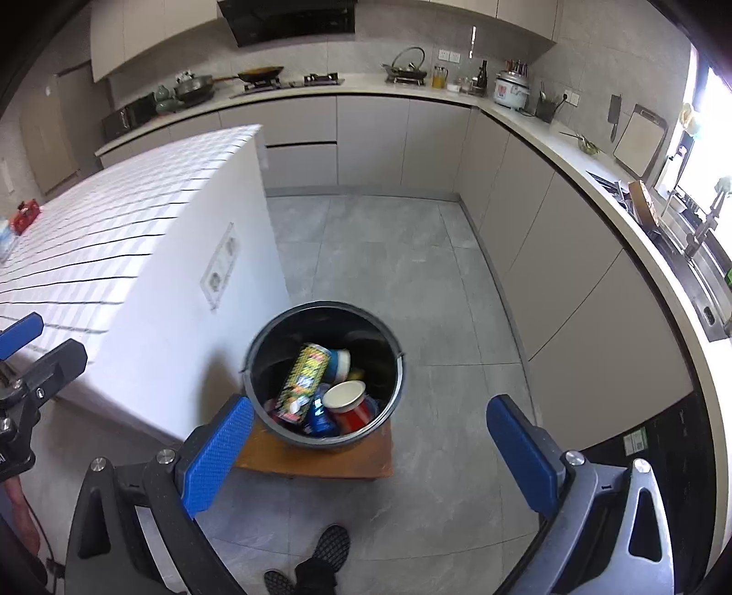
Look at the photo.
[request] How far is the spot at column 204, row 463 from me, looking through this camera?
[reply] 68 mm.
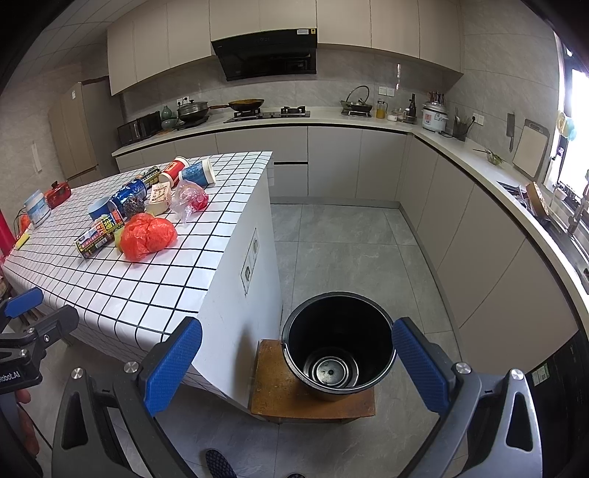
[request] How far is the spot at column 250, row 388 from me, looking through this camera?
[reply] 556 mm.
